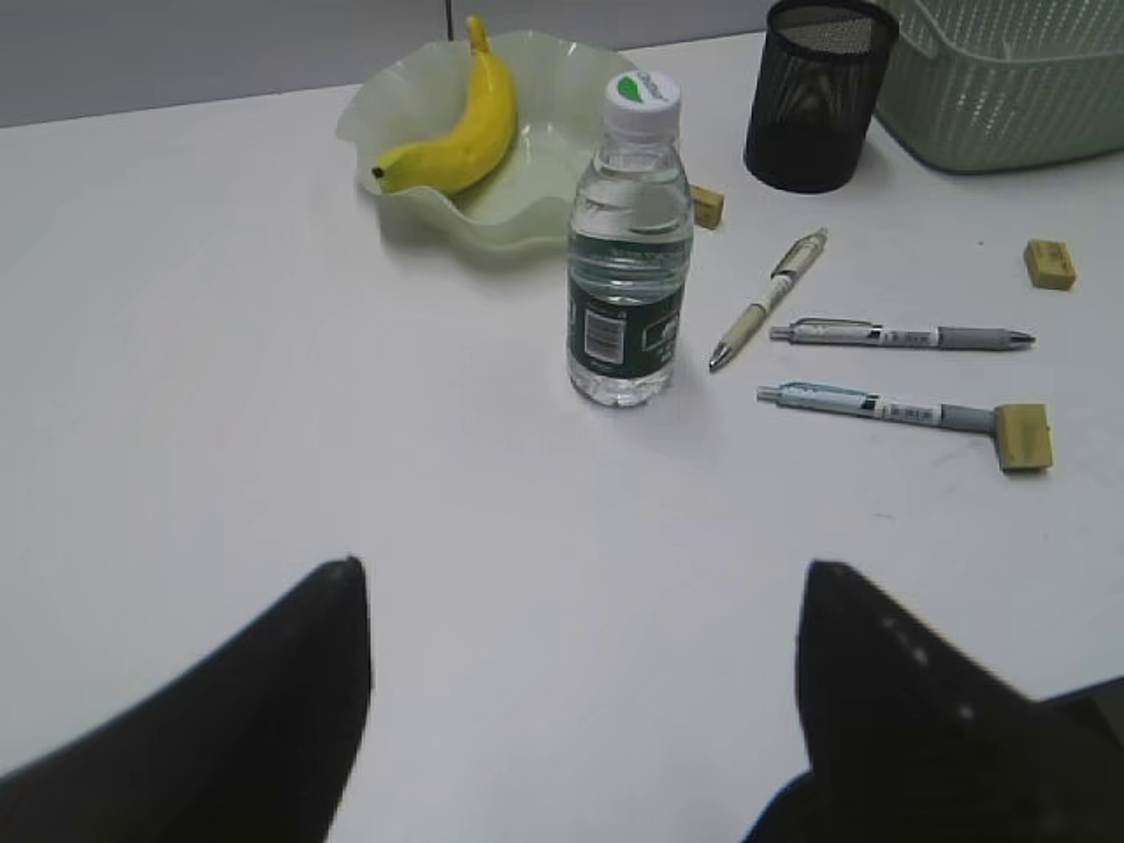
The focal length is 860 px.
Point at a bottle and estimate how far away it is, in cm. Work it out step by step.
Location: (631, 264)
Endpoints: (568, 229), (690, 251)
Apparent size = sqrt((690 - 568)**2 + (251 - 229)**2) = 124 px
Real size ~ 5.7 cm
Distance from the camera = focal length * real size / apparent size = 860 * 5.7 / 124 = 39.5 cm
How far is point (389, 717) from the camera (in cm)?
35.4
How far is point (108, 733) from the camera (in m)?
0.077
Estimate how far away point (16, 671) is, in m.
0.366
